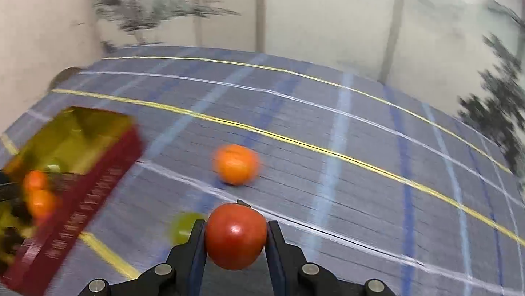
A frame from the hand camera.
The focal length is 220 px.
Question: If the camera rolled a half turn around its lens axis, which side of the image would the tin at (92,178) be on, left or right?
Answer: right

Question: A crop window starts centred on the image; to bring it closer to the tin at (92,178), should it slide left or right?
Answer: left

